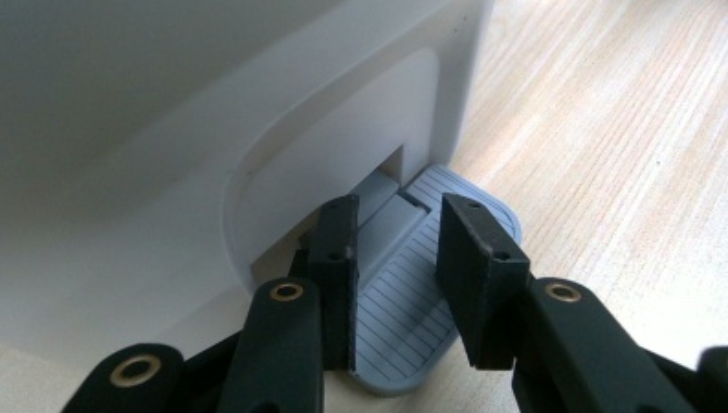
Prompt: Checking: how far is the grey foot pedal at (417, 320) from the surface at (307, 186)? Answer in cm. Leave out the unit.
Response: 4.6

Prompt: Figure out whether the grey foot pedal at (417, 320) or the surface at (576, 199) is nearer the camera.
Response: grey foot pedal at (417, 320)

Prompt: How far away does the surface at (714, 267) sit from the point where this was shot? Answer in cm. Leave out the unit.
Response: 11.7

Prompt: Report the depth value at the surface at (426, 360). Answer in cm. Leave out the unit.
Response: 10.6

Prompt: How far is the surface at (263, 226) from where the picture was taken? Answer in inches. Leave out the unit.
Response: 2.9

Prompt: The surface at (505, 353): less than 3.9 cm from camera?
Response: no

